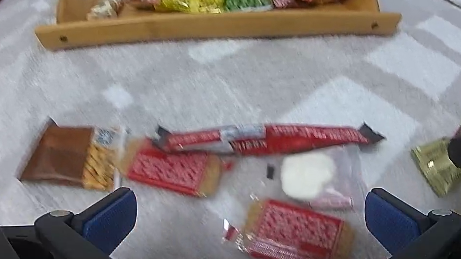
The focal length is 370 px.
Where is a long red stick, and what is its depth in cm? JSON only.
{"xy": [271, 137], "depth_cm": 23.8}
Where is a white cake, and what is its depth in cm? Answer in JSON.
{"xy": [311, 175], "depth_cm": 21.6}
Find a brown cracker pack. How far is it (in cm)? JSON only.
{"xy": [72, 158], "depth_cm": 22.1}
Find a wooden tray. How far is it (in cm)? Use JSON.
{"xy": [216, 28], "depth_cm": 35.0}
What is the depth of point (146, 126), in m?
0.26
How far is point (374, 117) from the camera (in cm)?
28.3
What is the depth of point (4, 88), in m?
0.30
